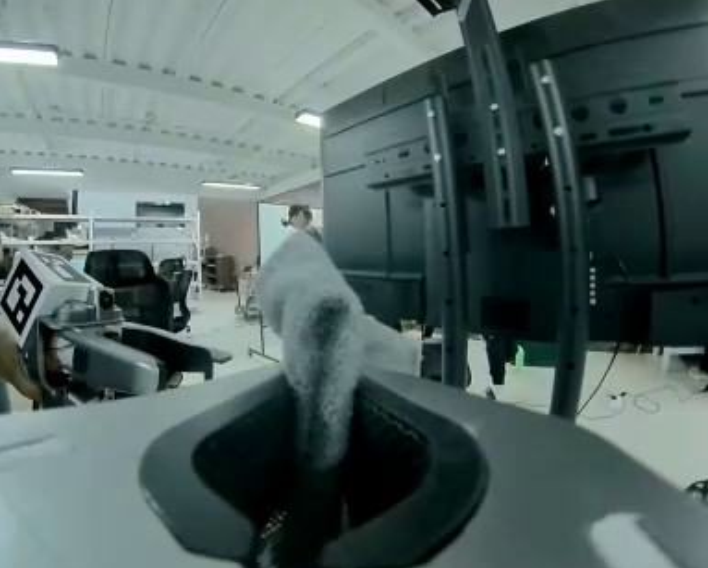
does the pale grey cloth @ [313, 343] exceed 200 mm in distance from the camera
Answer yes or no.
no
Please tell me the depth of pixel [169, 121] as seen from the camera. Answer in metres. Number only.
2.737
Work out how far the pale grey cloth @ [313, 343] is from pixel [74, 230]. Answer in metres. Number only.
5.724
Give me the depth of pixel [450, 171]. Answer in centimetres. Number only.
49.1
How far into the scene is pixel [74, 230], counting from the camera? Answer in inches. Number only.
131.6
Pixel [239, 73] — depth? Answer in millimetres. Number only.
2061
